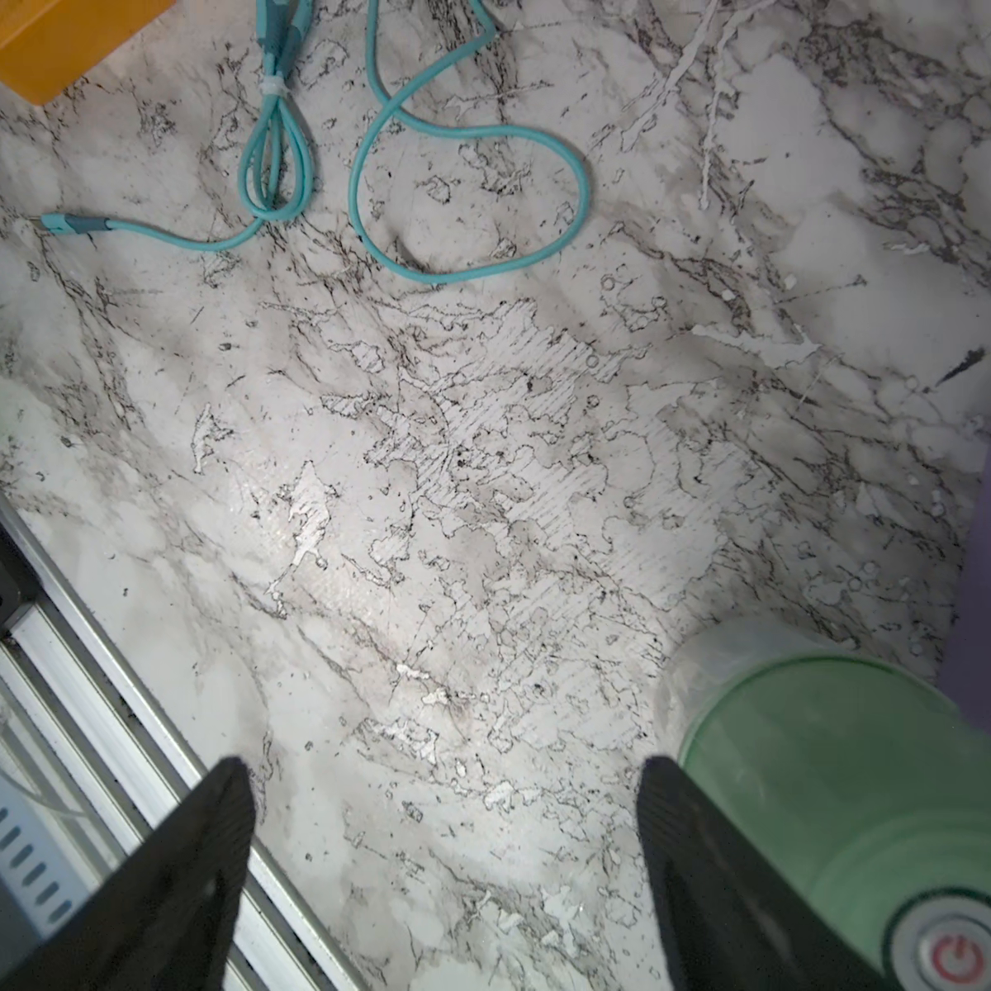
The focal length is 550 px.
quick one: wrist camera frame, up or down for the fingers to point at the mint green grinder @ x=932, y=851 Down.
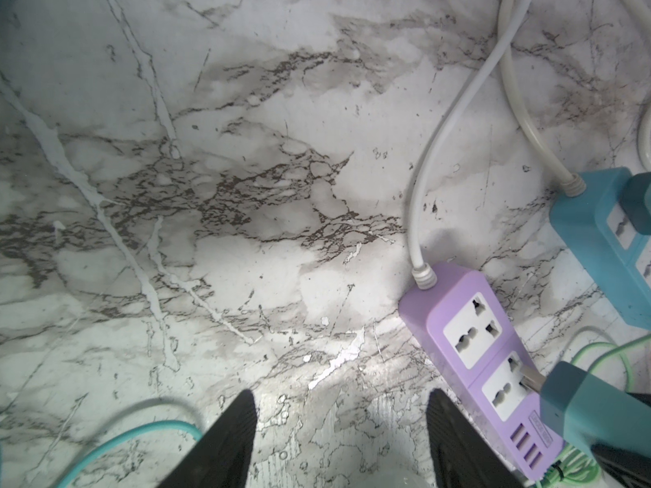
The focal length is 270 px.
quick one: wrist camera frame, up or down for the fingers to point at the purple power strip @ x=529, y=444 Down.
